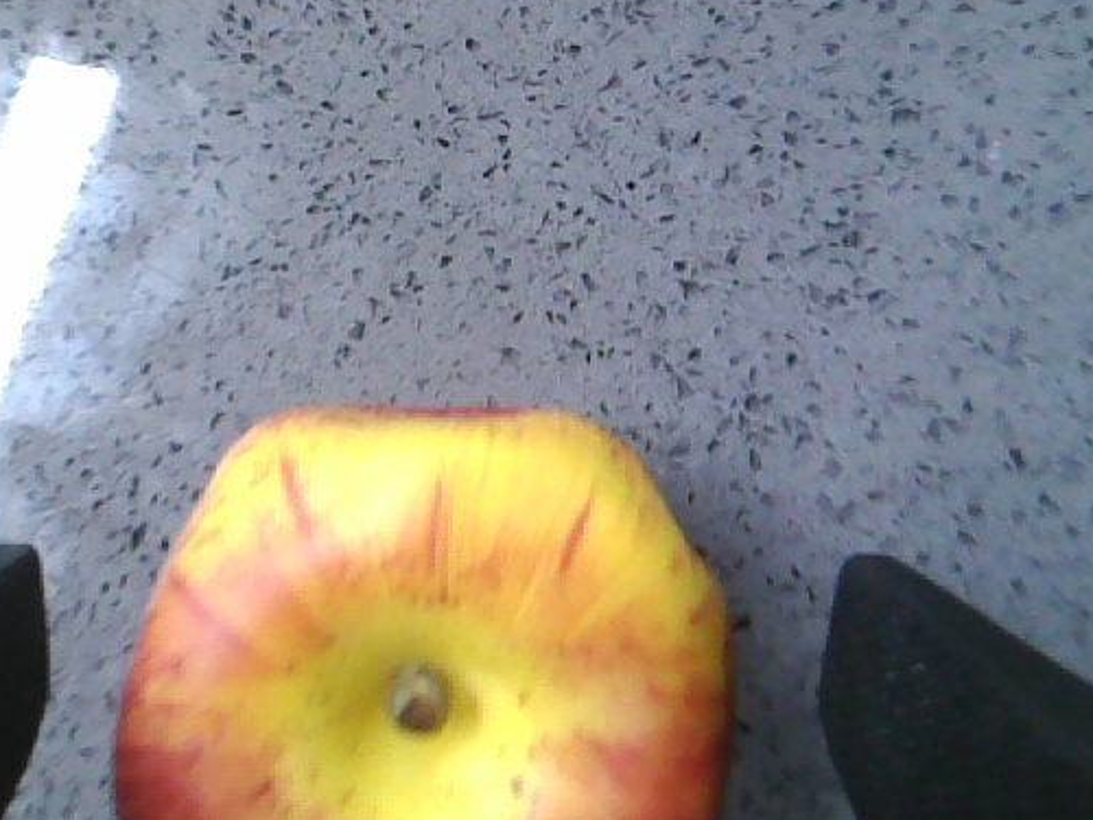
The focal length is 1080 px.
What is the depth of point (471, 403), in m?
0.180
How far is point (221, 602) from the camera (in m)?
0.113
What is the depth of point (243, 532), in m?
0.116
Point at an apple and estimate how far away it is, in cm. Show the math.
Location: (427, 689)
Opposite edges: (134, 662), (729, 662)
Size in the image = 729 - 134 = 595 px
True size ≈ 6.3 cm
Depth = focal length × true size / size in the image = 1080 × 6.3 / 595 = 11.4 cm
